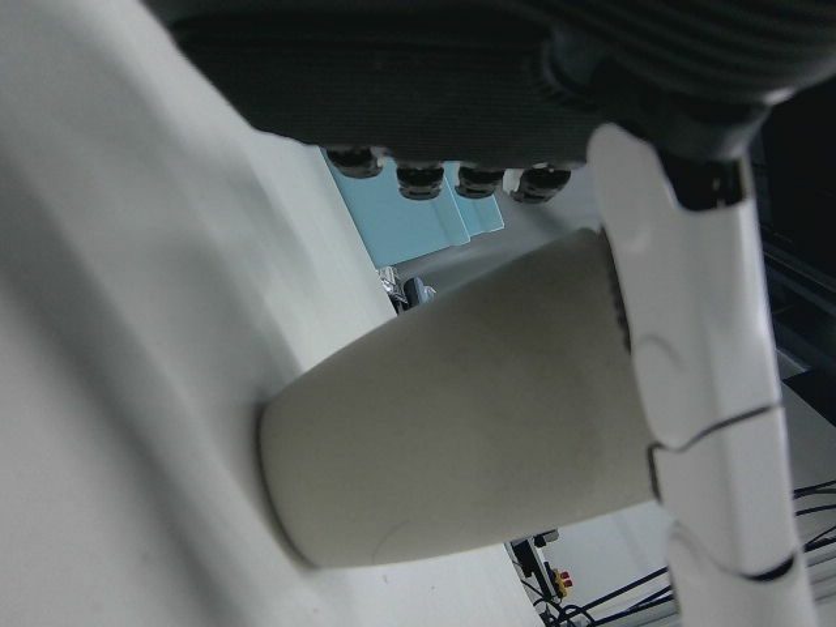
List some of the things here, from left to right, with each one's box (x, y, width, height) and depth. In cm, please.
- white cup: [260, 231, 392, 335], 14.2 cm
- light blue box: [328, 159, 176, 109], 52.9 cm

